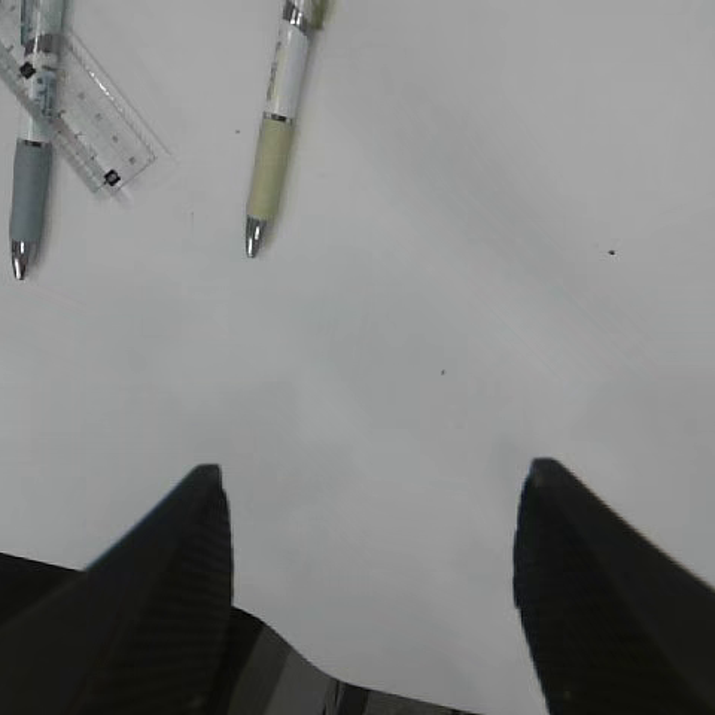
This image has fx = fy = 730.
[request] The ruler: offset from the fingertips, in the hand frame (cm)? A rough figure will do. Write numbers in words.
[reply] Left by ten centimetres, up by three centimetres, forward by twenty centimetres
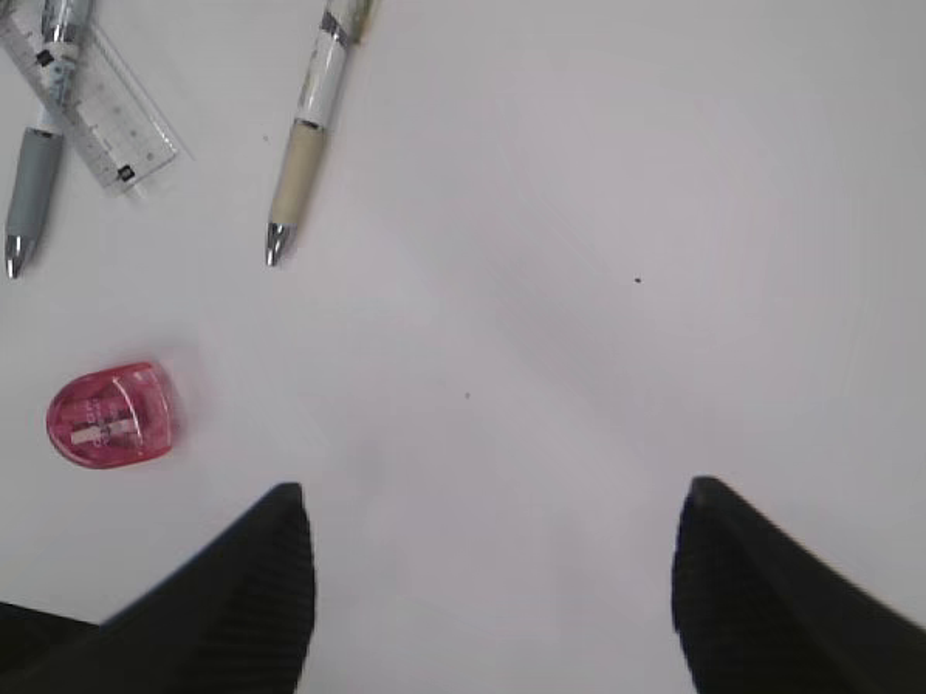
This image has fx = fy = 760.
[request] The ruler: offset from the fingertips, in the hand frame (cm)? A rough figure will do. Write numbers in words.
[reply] Left by fourteen centimetres, up by three centimetres, forward by twenty centimetres
